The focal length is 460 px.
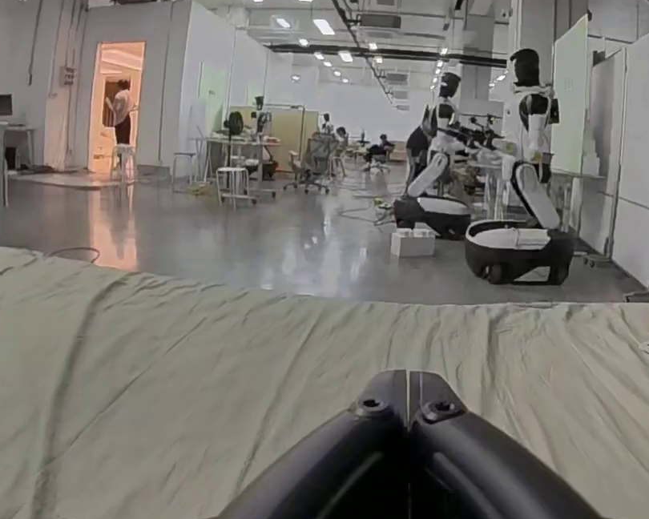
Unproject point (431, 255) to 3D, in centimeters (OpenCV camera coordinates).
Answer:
(83.5, -2.0, 351.2)

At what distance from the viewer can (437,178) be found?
408.8cm

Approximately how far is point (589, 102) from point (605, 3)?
130.87 inches

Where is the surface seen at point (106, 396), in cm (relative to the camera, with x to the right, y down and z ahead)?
(-31.8, 20.5, 60.9)

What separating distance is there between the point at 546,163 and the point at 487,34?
4912 mm

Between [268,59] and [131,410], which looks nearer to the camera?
[131,410]

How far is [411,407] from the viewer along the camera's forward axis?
0.316ft

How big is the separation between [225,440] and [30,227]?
165.63 inches

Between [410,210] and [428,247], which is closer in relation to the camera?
[428,247]

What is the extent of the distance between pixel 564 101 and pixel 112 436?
4.239 meters

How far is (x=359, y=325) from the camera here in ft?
3.076

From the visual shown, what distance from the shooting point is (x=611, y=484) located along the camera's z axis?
0.426 metres

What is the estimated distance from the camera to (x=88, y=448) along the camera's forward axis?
0.493 meters

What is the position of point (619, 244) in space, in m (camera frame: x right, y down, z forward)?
(2.200, -0.045, 2.931)

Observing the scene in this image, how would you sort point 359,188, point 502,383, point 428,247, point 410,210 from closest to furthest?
point 502,383 → point 428,247 → point 410,210 → point 359,188

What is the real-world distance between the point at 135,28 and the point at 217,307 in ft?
24.348

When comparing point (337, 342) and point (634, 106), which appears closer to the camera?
point (337, 342)

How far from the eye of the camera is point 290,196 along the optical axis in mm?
6169

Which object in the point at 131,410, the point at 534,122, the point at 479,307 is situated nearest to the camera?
the point at 131,410

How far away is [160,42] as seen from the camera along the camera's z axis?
6.619 m

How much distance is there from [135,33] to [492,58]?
19.514ft

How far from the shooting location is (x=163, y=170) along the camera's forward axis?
692.5cm

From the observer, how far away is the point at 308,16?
7.138 m
